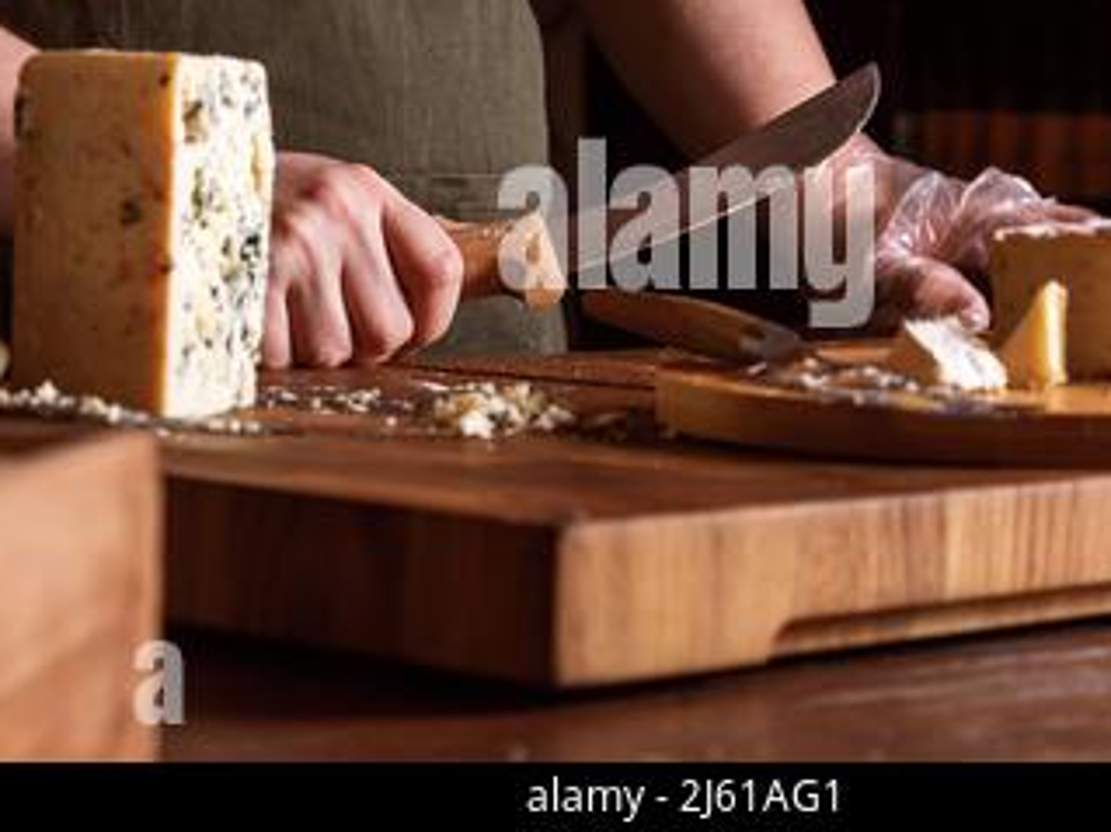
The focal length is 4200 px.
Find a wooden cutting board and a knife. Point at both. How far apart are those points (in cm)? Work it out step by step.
Wooden cutting board: pixel (680, 537), depth: about 134.3 cm
Knife: pixel (740, 154), depth: about 190.5 cm
Offset across the image: about 14.1 cm
Depth offset = 190.5 - 134.3 = 56.2 cm
Distance = sqrt(offset across the image^2 + depth offset^2) = sqrt(14.1^2 + 56.2^2) = 57.9 cm
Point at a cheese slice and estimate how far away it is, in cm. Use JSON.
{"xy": [141, 228], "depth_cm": 157.0}
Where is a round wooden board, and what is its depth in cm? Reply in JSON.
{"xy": [1053, 419], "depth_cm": 148.7}
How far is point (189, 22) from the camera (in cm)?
209.1
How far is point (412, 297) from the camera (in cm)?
181.3
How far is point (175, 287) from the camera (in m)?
1.575
